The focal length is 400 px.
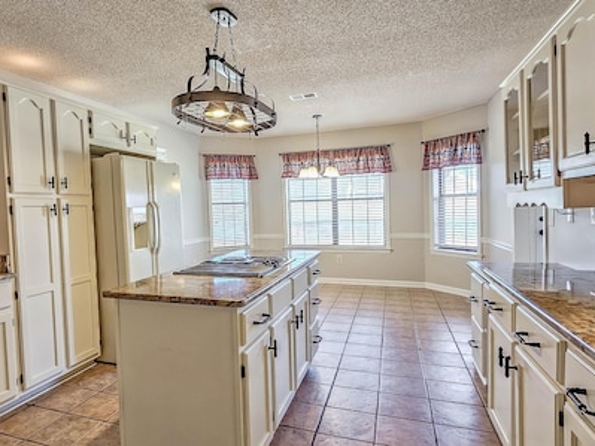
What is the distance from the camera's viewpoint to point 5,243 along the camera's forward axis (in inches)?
91.2

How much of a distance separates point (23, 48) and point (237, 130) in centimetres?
175

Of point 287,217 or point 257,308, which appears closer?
point 257,308

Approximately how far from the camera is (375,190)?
643 cm

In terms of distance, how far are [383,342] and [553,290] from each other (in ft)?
7.06

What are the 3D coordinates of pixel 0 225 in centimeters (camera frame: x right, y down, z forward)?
(-194, 2, 231)

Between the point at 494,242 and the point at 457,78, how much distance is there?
80.7 inches

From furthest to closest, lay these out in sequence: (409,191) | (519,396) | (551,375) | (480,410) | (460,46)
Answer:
(409,191) > (460,46) > (480,410) > (519,396) > (551,375)

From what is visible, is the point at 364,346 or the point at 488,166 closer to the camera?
the point at 364,346

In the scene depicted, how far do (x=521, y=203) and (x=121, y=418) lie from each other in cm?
277

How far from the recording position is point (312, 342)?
3.21 meters

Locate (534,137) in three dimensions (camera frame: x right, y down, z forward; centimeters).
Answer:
(135, -50, 259)

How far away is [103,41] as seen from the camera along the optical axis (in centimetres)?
257

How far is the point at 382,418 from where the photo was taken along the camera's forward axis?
2.56 meters

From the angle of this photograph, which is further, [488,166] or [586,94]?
[488,166]

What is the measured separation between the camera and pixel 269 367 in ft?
6.88

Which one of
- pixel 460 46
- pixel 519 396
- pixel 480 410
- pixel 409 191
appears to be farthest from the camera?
pixel 409 191

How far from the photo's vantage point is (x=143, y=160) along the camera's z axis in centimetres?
331

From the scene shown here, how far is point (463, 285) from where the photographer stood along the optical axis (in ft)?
18.9

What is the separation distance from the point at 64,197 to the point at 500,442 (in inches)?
125

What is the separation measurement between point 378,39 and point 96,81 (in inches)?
95.2

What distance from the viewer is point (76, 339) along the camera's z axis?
291 centimetres

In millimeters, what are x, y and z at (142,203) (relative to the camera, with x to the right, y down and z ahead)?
(-1351, -168, 3265)
